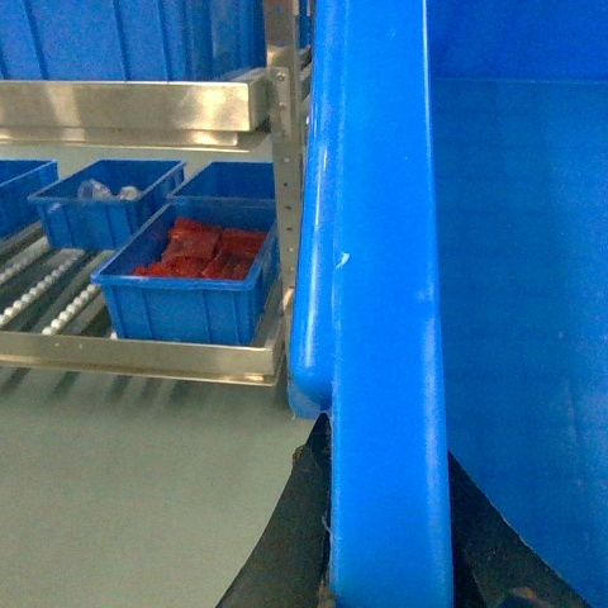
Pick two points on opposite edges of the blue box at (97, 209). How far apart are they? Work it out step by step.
Actual span ≈ 53.5 cm
Edges: (47, 235), (184, 165)
Apparent span = √((184 - 47)² + (235 - 165)²) = 154 px
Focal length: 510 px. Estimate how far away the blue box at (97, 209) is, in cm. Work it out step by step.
Distance from the camera = focal length · actual span / apparent span = 510 · 53.5 / 154 = 177.2 cm
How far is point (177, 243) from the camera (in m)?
1.495
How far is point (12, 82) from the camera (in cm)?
80.6
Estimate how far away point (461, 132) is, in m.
0.272
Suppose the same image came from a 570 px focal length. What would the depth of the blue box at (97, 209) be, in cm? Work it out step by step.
Distance from the camera = focal length · actual span / apparent span = 570 · 53.5 / 154 = 198.0 cm
